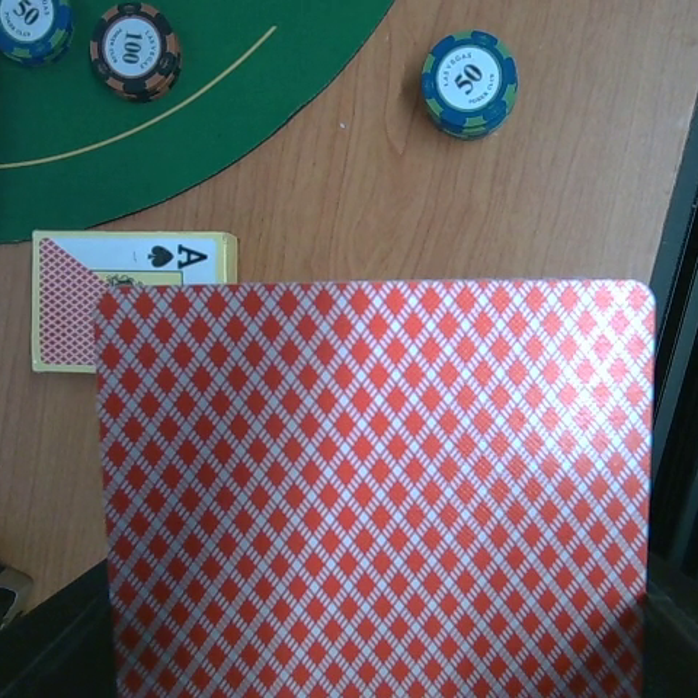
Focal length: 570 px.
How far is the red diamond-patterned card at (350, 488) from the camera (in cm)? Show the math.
True size ≈ 6.2 cm
Edge pixels: (105, 488), (647, 488)
Size in the image = 647 − 105 = 542 px
Distance from the camera = focal length × true size ÷ size in the image = 570 × 6.2 ÷ 542 = 6.5 cm
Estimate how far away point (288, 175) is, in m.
0.27
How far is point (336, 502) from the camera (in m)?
0.06
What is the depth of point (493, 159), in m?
0.26
